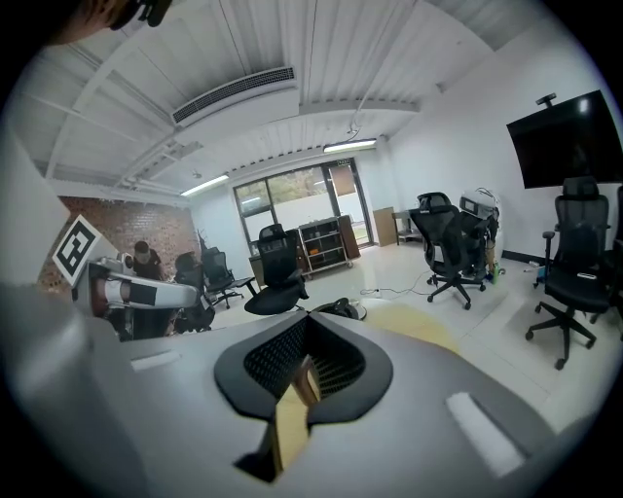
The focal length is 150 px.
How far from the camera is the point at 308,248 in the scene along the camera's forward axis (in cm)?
304.7

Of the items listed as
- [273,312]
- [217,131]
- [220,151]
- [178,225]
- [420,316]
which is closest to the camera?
[420,316]

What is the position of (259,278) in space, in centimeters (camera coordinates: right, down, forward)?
(-104.3, 66.1, 283.8)

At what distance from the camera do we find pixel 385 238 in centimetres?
368.5

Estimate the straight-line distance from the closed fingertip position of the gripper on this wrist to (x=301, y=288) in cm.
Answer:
128.6

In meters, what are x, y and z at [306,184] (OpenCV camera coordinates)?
(-0.138, -1.687, 3.846)

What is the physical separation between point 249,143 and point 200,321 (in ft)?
10.089

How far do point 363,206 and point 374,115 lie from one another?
2.295 m

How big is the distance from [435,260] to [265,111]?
2.516 meters

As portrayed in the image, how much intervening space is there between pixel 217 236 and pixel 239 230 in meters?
0.694

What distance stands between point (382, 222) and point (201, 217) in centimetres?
495.9

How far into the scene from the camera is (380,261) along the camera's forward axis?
2832 millimetres

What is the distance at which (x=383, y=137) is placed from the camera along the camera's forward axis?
10.427 ft

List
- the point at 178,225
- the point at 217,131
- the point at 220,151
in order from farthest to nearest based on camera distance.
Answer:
the point at 178,225
the point at 220,151
the point at 217,131

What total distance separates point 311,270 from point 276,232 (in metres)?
1.612

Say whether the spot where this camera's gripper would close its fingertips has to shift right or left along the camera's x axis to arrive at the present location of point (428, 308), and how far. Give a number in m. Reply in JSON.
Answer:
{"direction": "right", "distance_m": 1.197}

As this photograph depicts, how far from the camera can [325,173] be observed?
12.563ft

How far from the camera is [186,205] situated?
129.35 inches

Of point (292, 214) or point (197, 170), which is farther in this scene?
point (292, 214)

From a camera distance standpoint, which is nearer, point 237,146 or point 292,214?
point 237,146

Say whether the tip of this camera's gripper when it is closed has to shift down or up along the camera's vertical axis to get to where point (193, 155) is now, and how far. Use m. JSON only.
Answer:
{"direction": "up", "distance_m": 1.601}

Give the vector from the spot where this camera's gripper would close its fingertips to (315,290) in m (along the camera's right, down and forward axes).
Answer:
(0.084, 0.685, 2.276)

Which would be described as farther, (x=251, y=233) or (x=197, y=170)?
(x=251, y=233)

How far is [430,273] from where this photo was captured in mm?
1753

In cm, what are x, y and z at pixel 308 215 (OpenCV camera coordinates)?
(-8.5, -82.9, 394.1)

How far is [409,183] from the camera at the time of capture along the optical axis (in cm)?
289.2

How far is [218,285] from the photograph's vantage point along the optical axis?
2.552m
